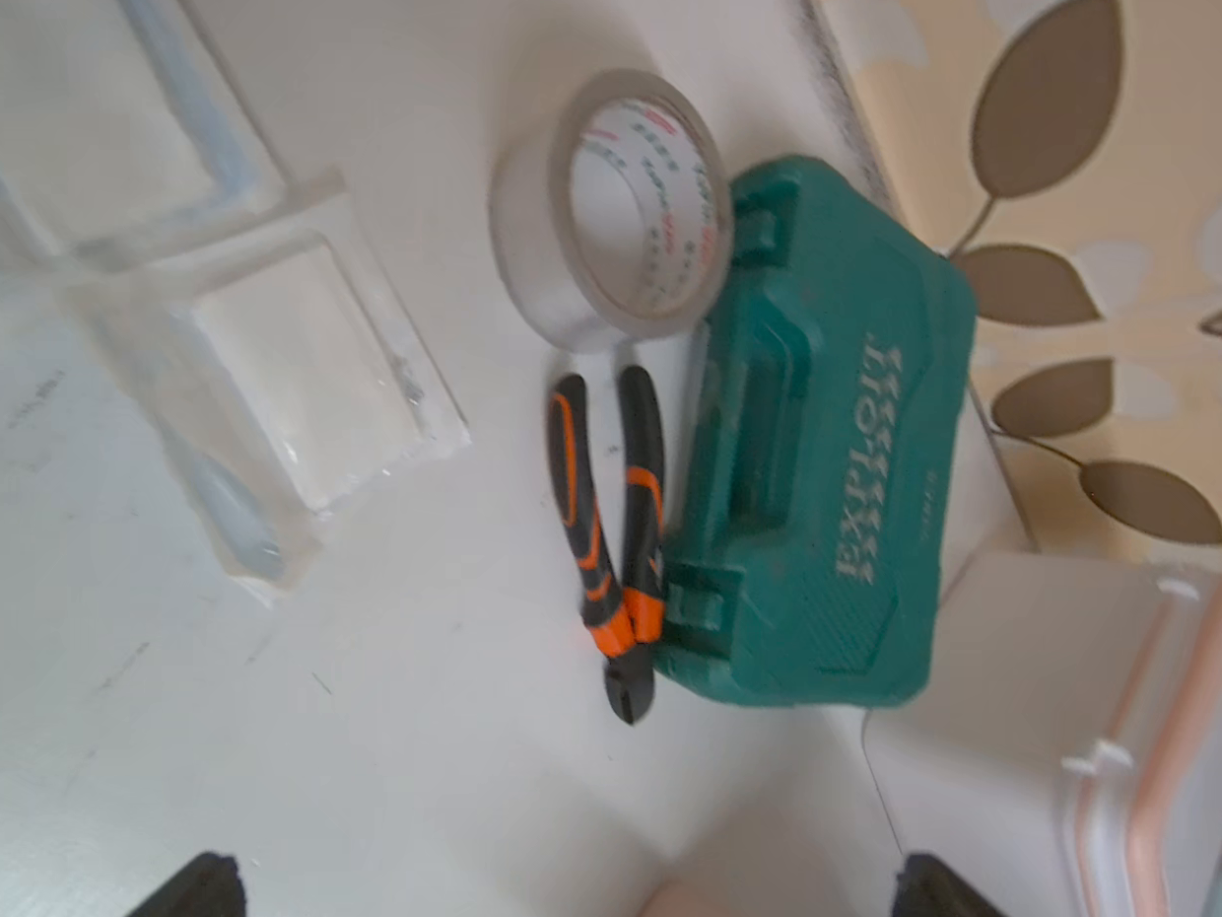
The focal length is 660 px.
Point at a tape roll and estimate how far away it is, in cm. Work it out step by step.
Location: (607, 184)
Opposite edges: (492, 233), (727, 185)
Span in the image = sqrt((727 - 492)^2 + (233 - 185)^2) = 240 px
Real span ≈ 10.4 cm
Depth = focal length * real span / span in the image = 660 * 10.4 / 240 = 28.6 cm
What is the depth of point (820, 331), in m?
0.316
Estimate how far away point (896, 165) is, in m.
0.455
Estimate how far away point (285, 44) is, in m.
0.225
